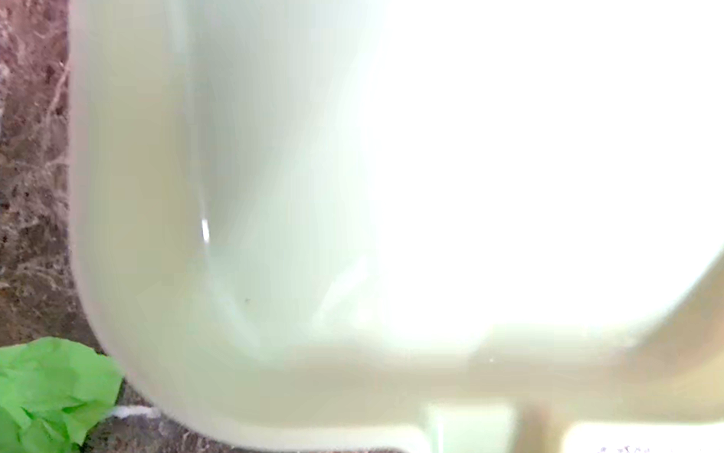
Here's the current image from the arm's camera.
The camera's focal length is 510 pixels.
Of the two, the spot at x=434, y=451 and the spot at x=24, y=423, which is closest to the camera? spot at x=434, y=451
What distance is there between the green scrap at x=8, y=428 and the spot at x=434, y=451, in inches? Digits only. 8.9
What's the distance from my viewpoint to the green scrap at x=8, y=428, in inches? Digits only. 9.4
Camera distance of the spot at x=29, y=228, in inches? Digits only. 10.3
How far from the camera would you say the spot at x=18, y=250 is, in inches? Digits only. 10.4
